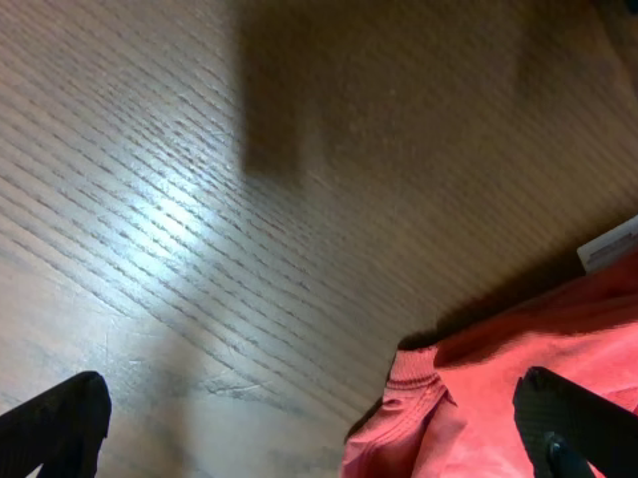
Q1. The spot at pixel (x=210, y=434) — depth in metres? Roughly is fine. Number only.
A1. 0.21

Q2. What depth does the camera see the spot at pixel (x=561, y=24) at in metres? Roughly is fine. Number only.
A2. 0.14

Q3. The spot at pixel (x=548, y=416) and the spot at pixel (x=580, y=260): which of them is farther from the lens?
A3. spot at pixel (x=580, y=260)

